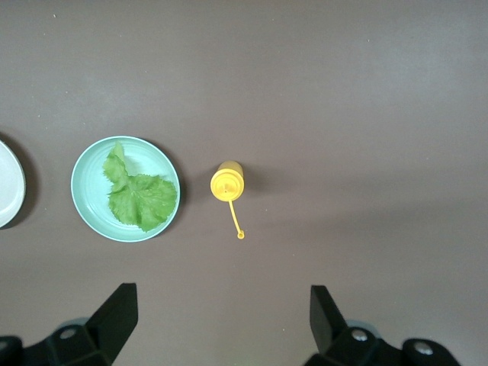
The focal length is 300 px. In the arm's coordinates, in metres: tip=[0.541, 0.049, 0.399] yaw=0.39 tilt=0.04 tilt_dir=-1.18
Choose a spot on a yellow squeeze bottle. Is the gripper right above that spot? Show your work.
Yellow squeeze bottle: at (227, 181)
Going straight down, the gripper lands at: (236, 197)
Error right in the image ≈ -0.012 m
Error up in the image ≈ 0.024 m
Image right, in the arm's axes = (cos(yaw), sin(yaw)) = (cos(0.39), sin(0.39)) = (0.925, 0.380)
Image up, in the arm's axes = (-sin(yaw), cos(yaw)) = (-0.380, 0.925)
Move = error right × image right + error up × image up = -0.012 × (0.925, 0.380) + 0.024 × (-0.380, 0.925) = (-0.020, 0.018) m
Target = tip + move = (0.541, 0.049) + (-0.020, 0.018) = (0.521, 0.067) m
Length of the move = √((-0.020)² + 0.018²) = 0.027 m
Lined up (within 0.02 m)? 0.027 ≥ 0.02, so no
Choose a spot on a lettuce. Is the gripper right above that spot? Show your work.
Lettuce: at (141, 198)
Going straight down, the gripper lands at: (236, 197)
Error right in the image ≈ -0.181 m
Error up in the image ≈ -0.026 m
Image right, in the arm's axes = (cos(yaw), sin(yaw)) = (cos(0.39), sin(0.39)) = (0.925, 0.380)
Image up, in the arm's axes = (-sin(yaw), cos(yaw)) = (-0.380, 0.925)
Move = error right × image right + error up × image up = -0.181 × (0.925, 0.380) + (-0.026) × (-0.380, 0.925) = (-0.158, -0.093) m
Target = tip + move = (0.541, 0.049) + (-0.158, -0.093) = (0.383, -0.044) m
Length of the move = √((-0.158)² + (-0.093)²) = 0.183 m
Lined up (within 0.02 m)? 0.183 ≥ 0.02, so no
